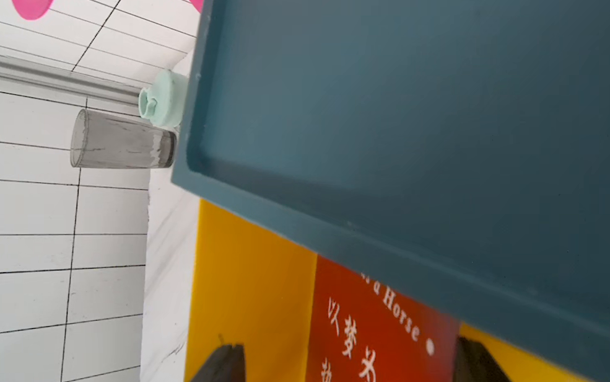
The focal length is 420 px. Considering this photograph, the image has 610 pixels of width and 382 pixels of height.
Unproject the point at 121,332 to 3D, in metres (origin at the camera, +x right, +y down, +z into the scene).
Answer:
(-0.331, 0.235, 0.848)

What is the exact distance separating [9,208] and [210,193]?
0.799 metres

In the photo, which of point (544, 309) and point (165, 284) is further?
point (165, 284)

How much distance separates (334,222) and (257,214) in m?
0.023

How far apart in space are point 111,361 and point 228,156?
2.722 feet

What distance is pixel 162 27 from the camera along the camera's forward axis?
0.674m

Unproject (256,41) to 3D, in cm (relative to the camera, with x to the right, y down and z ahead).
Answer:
(-1.4, -4.0, 11.6)

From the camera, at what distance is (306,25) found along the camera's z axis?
9.8 centimetres

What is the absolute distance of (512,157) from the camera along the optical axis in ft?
0.190

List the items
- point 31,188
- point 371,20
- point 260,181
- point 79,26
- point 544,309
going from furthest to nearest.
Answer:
point 31,188 > point 79,26 > point 260,181 > point 371,20 > point 544,309

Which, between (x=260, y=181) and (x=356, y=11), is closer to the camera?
(x=356, y=11)

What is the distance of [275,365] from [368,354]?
50 millimetres

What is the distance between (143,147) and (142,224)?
22.4 cm

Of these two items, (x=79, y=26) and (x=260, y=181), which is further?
(x=79, y=26)

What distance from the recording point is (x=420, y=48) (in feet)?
0.236

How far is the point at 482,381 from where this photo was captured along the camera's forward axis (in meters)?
0.082

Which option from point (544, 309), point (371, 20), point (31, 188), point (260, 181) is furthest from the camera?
point (31, 188)

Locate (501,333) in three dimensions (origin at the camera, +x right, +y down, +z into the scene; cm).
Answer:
(2.6, 1.7, 5.5)

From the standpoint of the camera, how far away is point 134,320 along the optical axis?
0.864m

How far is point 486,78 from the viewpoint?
0.202 feet

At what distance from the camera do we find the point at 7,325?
29.47 inches

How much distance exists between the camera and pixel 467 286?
6.0 centimetres
